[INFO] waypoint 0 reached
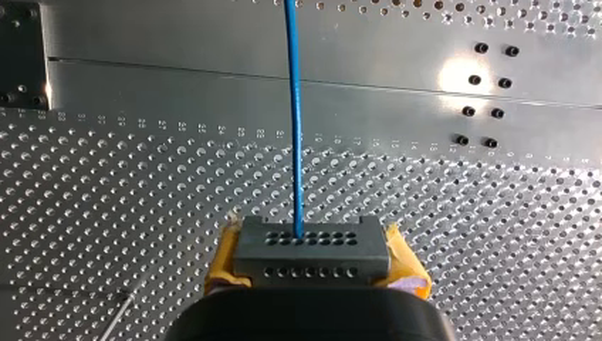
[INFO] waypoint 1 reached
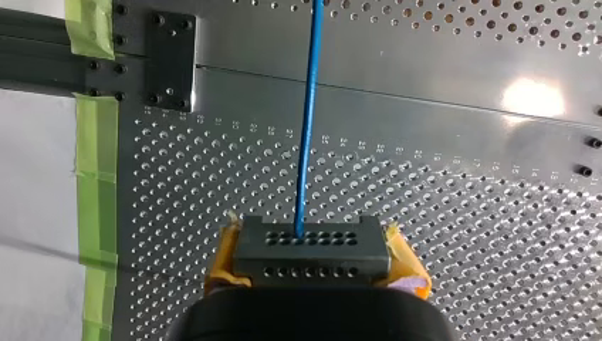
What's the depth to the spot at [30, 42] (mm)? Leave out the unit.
477
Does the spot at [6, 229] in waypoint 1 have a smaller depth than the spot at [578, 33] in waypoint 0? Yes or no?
no
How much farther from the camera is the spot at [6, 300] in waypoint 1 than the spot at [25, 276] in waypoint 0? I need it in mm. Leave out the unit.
99
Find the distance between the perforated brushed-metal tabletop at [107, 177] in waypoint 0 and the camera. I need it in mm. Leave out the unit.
450
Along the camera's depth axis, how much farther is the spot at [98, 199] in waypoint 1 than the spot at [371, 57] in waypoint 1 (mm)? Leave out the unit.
83
